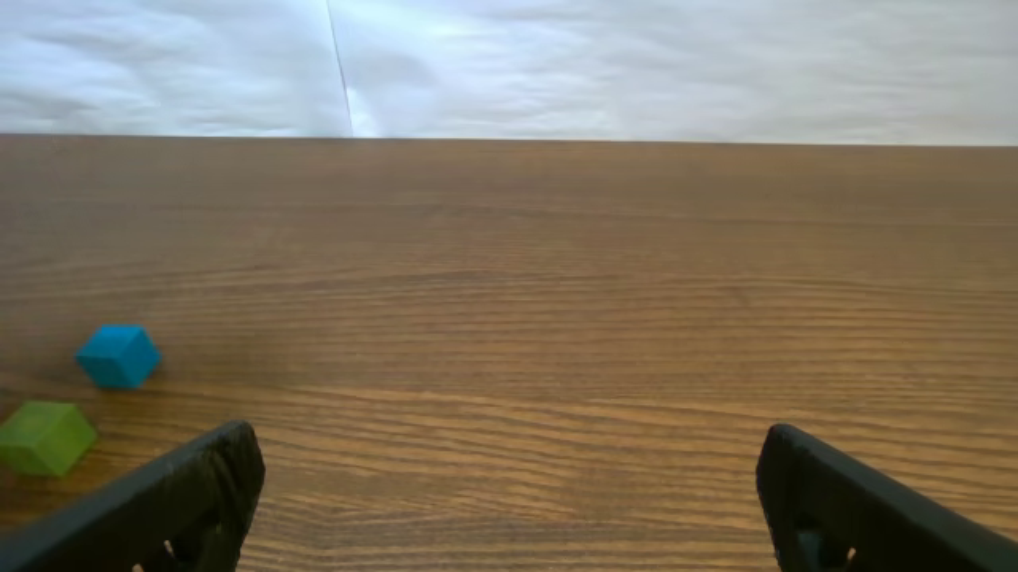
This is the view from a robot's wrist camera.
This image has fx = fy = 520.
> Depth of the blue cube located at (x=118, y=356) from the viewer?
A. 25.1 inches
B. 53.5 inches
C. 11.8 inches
C
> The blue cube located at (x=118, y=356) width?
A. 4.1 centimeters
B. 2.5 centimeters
A
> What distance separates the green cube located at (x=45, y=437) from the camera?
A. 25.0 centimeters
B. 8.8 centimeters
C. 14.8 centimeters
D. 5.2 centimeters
A
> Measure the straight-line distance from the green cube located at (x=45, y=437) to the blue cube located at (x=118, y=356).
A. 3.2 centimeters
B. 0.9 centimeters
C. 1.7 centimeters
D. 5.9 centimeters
D
